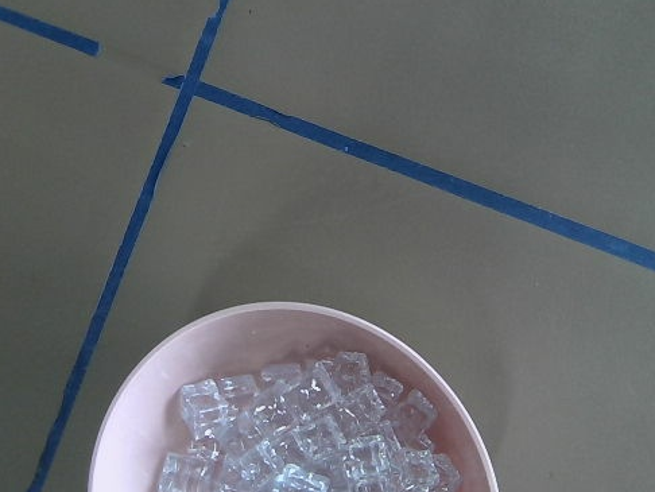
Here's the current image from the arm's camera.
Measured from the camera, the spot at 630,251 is 350mm away.
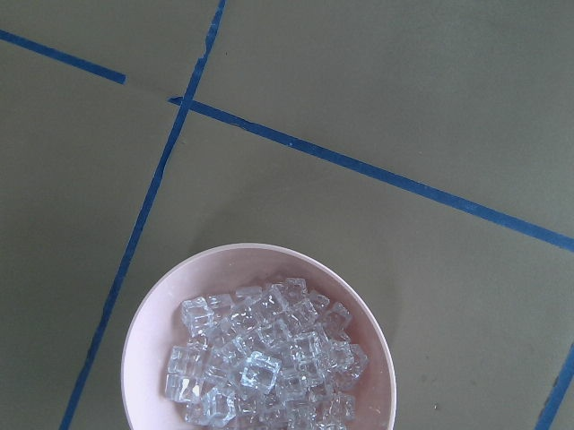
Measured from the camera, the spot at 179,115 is 409mm away.
